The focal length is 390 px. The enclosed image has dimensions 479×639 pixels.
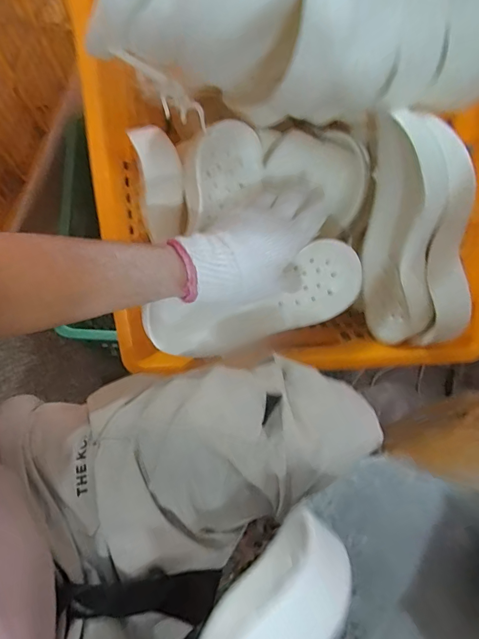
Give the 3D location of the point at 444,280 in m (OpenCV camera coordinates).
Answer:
(0.241, -0.046, 0.459)

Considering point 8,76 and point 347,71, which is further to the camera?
point 8,76

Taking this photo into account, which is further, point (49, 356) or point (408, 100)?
point (49, 356)

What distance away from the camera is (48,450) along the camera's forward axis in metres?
0.377

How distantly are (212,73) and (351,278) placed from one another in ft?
0.964

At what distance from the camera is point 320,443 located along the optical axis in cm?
35.2

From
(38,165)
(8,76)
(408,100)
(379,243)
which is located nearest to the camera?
(408,100)

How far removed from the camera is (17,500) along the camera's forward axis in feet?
1.084

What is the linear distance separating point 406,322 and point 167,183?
0.343 metres

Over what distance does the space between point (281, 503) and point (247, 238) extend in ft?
0.818

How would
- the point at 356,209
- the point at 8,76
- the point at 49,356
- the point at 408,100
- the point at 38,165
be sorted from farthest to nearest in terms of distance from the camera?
the point at 49,356, the point at 38,165, the point at 8,76, the point at 356,209, the point at 408,100

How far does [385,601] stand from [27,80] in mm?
1033

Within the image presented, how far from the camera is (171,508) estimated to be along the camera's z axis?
0.354 metres

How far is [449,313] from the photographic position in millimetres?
478

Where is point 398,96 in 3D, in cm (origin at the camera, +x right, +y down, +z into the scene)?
(16.4, -23.0, 40.3)

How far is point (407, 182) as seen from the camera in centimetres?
43.8

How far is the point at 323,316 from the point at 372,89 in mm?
256

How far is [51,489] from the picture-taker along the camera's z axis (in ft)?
1.141

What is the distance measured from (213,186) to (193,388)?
0.252 metres

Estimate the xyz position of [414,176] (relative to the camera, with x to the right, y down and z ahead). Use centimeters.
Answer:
(19.0, -15.6, 42.4)

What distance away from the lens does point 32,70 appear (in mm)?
703

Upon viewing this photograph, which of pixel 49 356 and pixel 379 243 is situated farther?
pixel 49 356

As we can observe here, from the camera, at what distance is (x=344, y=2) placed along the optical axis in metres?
0.339
